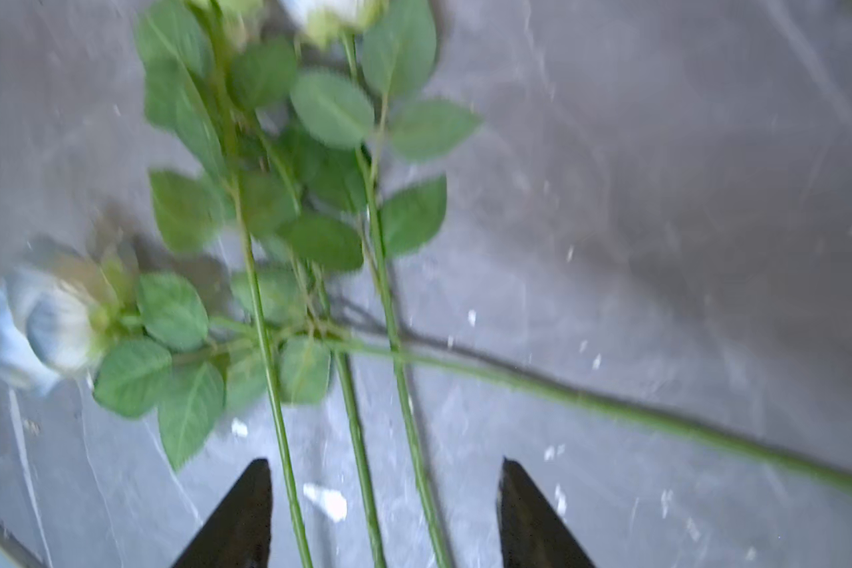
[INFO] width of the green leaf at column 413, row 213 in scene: 0.04 meters.
